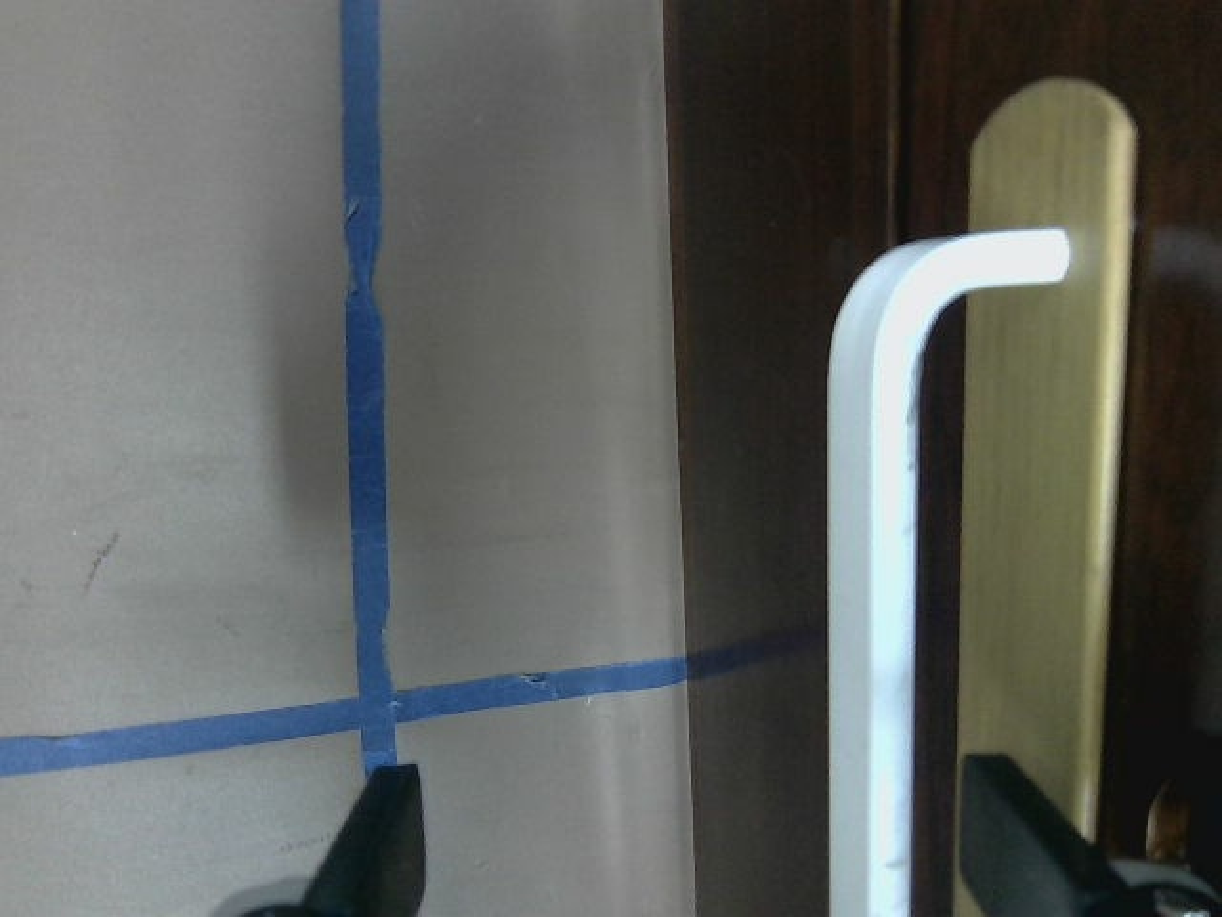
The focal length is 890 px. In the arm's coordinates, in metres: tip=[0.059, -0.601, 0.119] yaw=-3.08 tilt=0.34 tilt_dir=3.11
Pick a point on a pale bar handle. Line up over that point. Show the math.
Pale bar handle: pixel (867, 572)
Going straight down, the gripper lands at: (526, 593)
Error right in the image: about 0.015 m
Error up in the image: about 0.045 m
Image right, in the arm's axes = (cos(yaw), sin(yaw)) = (cos(-3.08), sin(-3.08)) = (-0.998, -0.062)
Image up, in the arm's axes = (-sin(yaw), cos(yaw)) = (0.062, -0.998)
Move = error right * image right + error up * image up = 0.015 * (-0.998, -0.062) + 0.045 * (0.062, -0.998) = (-0.012, -0.046) m
Target = tip + move = (0.059, -0.601) + (-0.012, -0.046) = (0.047, -0.647) m
Length of the move = sqrt((-0.012)^2 + (-0.046)^2) = 0.048 m
Already lined up (within 0.02 m)? 0.048 >= 0.02, so no
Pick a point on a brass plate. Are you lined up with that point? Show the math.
Brass plate: pixel (1043, 478)
Going straight down, the gripper lands at: (526, 593)
Error right in the image: about 0.044 m
Error up in the image: about 0.057 m
Image right, in the arm's axes = (cos(yaw), sin(yaw)) = (cos(-3.08), sin(-3.08)) = (-0.998, -0.062)
Image up, in the arm's axes = (-sin(yaw), cos(yaw)) = (0.062, -0.998)
Move = error right * image right + error up * image up = 0.044 * (-0.998, -0.062) + 0.057 * (0.062, -0.998) = (-0.040, -0.060) m
Target = tip + move = (0.059, -0.601) + (-0.040, -0.060) = (0.019, -0.661) m
Length of the move = sqrt((-0.040)^2 + (-0.060)^2) = 0.072 m
Lined up (within 0.02 m)? 0.072 >= 0.02, so no
